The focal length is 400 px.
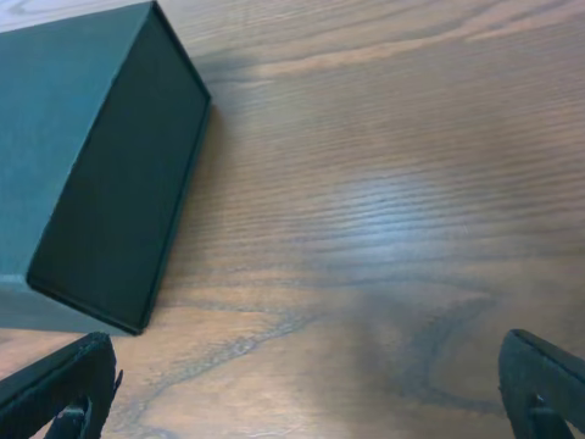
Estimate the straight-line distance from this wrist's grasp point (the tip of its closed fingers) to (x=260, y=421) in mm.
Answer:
106

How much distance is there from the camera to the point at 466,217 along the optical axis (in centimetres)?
20.4

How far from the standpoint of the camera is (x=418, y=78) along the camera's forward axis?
0.261m

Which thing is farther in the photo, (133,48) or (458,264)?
(133,48)

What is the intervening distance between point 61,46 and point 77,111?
68mm

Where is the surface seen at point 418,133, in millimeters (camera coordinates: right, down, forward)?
(77, -52, 239)

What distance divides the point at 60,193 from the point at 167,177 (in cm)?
8.0

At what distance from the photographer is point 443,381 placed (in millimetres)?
169

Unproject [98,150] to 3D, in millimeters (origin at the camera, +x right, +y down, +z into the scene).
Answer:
(-93, -33, 192)

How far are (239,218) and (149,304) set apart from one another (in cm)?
7.1

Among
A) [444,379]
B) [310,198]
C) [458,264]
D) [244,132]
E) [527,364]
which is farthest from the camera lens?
[244,132]

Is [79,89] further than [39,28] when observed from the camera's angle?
No

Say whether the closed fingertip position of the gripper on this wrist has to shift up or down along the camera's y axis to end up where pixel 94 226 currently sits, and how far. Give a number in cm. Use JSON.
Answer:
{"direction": "up", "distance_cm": 3.1}

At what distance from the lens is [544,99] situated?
8.93 inches

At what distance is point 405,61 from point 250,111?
0.377ft

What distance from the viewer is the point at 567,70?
23.2 cm

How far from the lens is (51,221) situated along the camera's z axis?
0.166m

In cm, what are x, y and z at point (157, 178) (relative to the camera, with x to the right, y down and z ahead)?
(-8.0, -2.4, 23.6)

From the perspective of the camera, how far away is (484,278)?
0.186 meters

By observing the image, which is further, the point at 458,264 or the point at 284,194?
the point at 284,194

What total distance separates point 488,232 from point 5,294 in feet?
0.732

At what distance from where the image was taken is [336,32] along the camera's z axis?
309 mm

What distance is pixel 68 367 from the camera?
0.265 feet

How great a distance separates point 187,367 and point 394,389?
0.340 feet

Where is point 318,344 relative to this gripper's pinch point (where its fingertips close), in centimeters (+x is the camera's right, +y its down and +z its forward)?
(1.1, 2.6, 9.7)

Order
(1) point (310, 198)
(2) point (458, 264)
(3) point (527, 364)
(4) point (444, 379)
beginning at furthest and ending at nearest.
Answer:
(1) point (310, 198) → (2) point (458, 264) → (4) point (444, 379) → (3) point (527, 364)

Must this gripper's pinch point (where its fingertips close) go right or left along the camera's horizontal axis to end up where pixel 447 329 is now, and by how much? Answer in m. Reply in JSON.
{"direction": "right", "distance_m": 0.069}
